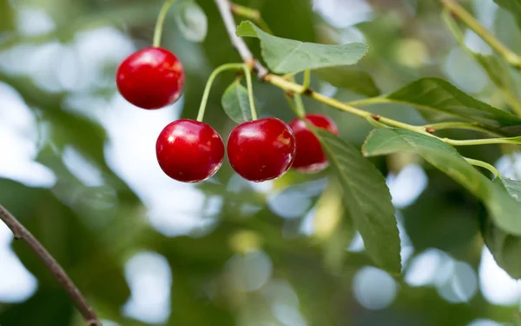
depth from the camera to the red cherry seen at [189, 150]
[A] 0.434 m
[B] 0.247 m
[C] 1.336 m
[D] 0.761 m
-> B
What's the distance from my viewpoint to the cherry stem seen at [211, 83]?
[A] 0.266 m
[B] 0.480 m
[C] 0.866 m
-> A
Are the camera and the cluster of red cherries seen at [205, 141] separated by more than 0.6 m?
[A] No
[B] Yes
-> A
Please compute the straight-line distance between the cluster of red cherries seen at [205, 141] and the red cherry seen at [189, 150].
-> 0.006 m.
